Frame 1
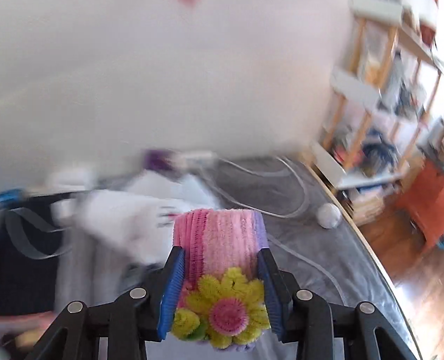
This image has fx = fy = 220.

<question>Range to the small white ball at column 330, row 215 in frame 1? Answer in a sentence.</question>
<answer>The small white ball at column 330, row 215 in frame 1 appears at a camera distance of 0.524 metres.</answer>
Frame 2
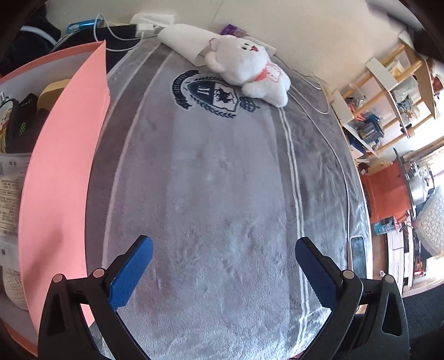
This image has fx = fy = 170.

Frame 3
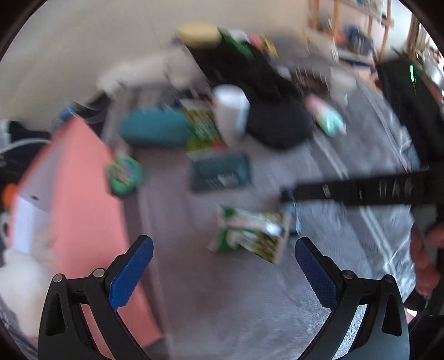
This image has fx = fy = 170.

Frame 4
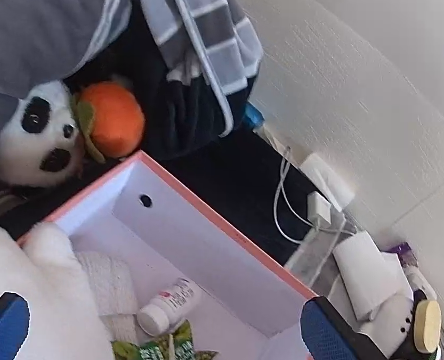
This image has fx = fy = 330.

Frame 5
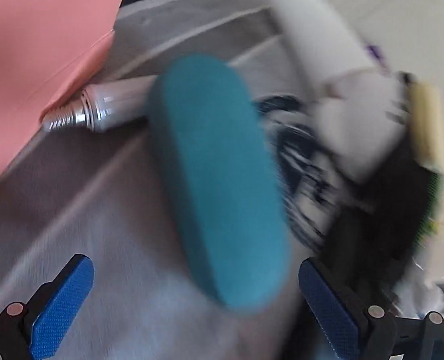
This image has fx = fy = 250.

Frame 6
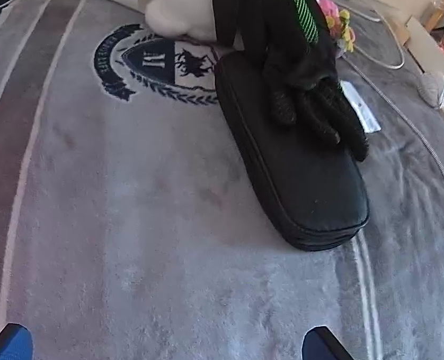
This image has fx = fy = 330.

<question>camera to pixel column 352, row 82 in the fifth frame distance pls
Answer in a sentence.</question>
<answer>In camera coordinates, pixel column 352, row 82 in the fifth frame has a depth of 0.244 metres.</answer>
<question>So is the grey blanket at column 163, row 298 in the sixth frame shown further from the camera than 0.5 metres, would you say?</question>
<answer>nope</answer>
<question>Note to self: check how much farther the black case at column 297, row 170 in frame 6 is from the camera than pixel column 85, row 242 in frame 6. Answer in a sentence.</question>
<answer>Along the optical axis, the black case at column 297, row 170 in frame 6 is offset behind pixel column 85, row 242 in frame 6 by 0.056 metres.</answer>
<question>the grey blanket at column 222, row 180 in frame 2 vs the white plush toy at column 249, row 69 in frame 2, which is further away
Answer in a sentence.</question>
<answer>In terms of distance to the camera, between the grey blanket at column 222, row 180 in frame 2 and the white plush toy at column 249, row 69 in frame 2 the larger belongs to the white plush toy.</answer>
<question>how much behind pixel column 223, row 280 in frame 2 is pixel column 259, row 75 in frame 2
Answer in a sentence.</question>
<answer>The depth offset of pixel column 259, row 75 in frame 2 relative to pixel column 223, row 280 in frame 2 is 0.115 metres.</answer>
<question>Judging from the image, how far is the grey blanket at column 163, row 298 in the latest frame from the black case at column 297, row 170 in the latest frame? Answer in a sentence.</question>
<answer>The grey blanket at column 163, row 298 in the latest frame and the black case at column 297, row 170 in the latest frame sit about 0.154 metres from each other.</answer>
